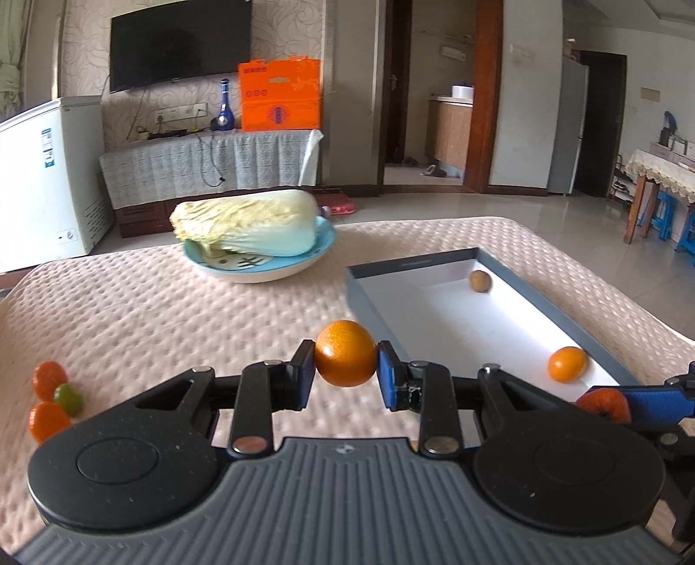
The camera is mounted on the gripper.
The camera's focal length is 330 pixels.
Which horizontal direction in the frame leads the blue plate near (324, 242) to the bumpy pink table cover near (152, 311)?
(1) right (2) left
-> (2) left
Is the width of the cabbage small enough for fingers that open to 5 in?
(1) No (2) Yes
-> (2) Yes
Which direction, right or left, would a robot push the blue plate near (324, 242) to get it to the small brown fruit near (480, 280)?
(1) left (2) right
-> (2) right
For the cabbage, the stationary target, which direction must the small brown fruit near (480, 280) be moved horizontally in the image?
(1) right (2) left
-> (2) left
